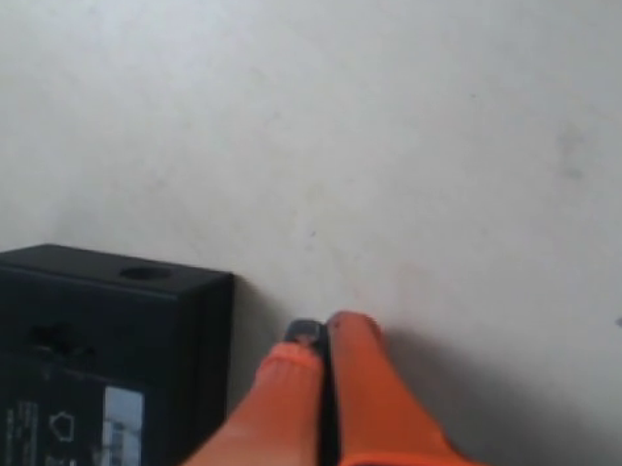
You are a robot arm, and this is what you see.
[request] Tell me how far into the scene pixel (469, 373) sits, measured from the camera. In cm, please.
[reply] 12.9 centimeters
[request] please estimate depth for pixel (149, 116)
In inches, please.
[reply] 5.9 inches
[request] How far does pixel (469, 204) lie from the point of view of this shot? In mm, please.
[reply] 125 millimeters
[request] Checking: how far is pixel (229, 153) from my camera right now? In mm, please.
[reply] 143 millimeters
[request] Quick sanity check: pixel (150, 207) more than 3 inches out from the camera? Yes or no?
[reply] yes
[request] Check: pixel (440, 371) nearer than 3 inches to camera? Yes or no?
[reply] no
